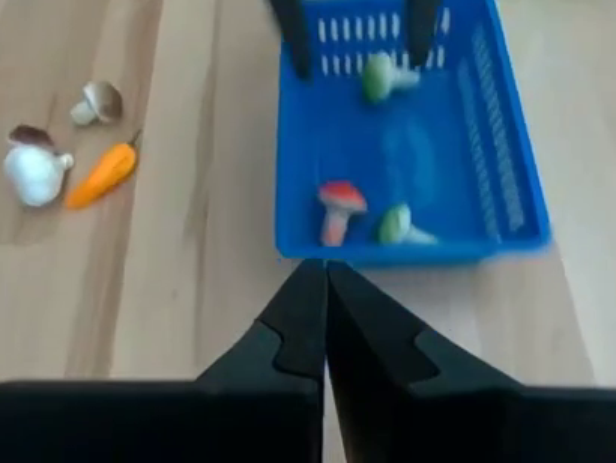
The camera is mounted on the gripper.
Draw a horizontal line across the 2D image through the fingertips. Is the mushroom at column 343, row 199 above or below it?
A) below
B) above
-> B
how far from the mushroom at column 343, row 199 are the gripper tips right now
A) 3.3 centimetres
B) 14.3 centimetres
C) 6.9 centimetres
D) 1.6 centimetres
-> B
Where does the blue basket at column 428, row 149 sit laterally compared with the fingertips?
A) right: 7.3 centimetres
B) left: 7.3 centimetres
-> A
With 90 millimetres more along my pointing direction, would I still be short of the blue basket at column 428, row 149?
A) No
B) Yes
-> B
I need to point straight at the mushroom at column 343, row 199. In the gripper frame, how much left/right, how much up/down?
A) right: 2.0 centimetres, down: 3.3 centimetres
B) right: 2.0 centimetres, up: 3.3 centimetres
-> A
